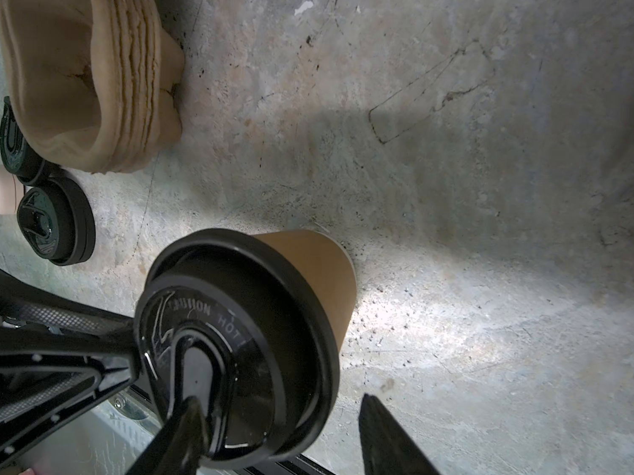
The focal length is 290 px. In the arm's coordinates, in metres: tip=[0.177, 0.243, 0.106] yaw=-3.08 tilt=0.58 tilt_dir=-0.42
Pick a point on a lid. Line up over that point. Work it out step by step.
Lid: at (232, 326)
Spot straight below the gripper: (276, 412)
Gap right in the picture: about -0.012 m
Gap up in the picture: about 0.028 m
Picture right, in the arm's axes = (cos(yaw), sin(yaw)) = (cos(-3.08), sin(-3.08)) = (-0.998, -0.062)
Picture up, in the arm's axes = (-sin(yaw), cos(yaw)) = (0.062, -0.998)
Move = gap right * picture right + gap up * picture up = -0.012 * (-0.998, -0.062) + 0.028 * (0.062, -0.998) = (0.014, -0.027) m
Target = tip + move = (0.177, 0.243) + (0.014, -0.027) = (0.191, 0.216) m
Distance to move = sqrt(0.014^2 + (-0.027)^2) = 0.030 m
Lined up to begin with (within 0.02 m)? 0.030 >= 0.02, so no
